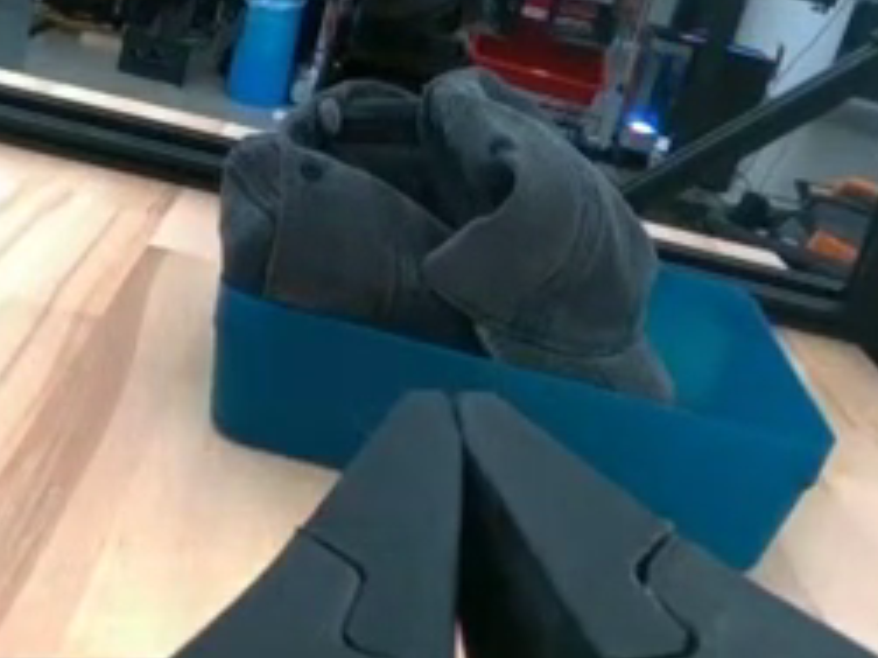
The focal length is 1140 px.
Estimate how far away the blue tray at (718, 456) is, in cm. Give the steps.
Real size: about 24.7 cm
Edges: (223, 297), (827, 447)
Size in the image = sqrt((827 - 223)^2 + (447 - 297)^2) = 622 px
Distance from the camera = focal length * real size / size in the image = 1140 * 24.7 / 622 = 45.3 cm
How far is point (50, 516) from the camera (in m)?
0.404
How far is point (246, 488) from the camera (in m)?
0.451
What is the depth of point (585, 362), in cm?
47.1
